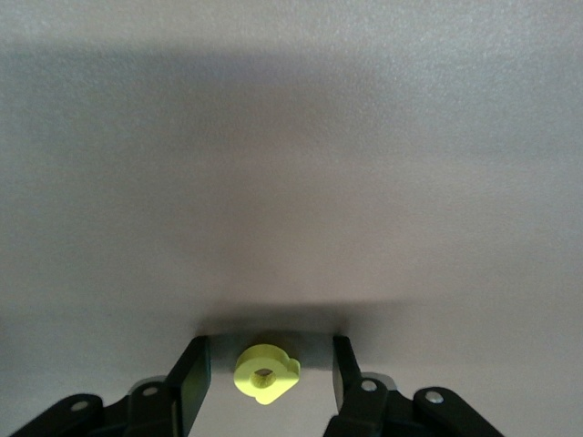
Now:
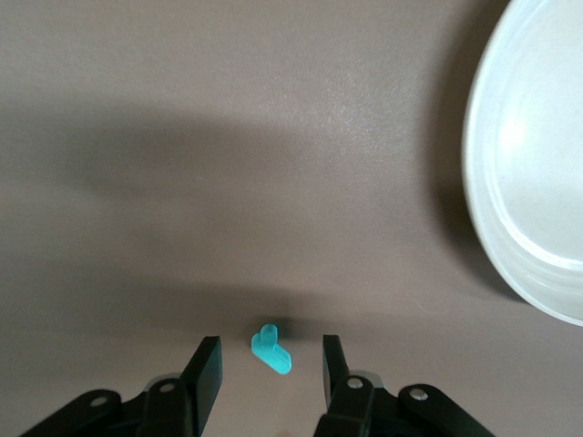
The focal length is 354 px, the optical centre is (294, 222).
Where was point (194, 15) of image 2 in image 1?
out of view
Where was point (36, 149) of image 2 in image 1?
[385, 103]
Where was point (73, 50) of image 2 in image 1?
out of view
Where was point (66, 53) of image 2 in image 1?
out of view
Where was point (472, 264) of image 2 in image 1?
out of view
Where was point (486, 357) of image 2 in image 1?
out of view
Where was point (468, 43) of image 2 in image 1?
out of view
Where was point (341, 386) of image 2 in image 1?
on the gripper
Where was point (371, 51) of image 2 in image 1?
out of view
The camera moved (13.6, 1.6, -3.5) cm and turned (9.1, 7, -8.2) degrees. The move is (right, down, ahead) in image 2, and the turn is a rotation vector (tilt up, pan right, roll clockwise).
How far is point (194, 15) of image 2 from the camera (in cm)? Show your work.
Same point in image 1: out of view, so can't triangulate
Depth by eye ~ 15.2 cm
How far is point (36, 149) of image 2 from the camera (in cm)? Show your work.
Same point in image 1: (385, 103)
Lens distortion: small
With the camera's turn undone = (385, 103) rotated by (-9.1, -7, 8.2) degrees = (349, 175)
Parallax in x = 349 - 36 = 313 px
Pixels from centre = 349 - 294 = 55 px
Depth = (focal length * move right - pixels from centre * move ahead) / parallax = (354 * 13.6 - 55 * (-3.5)) / 313 = (4814.4 - (-192.5)) / 313 = 5006.9 / 313 = 16.0 cm
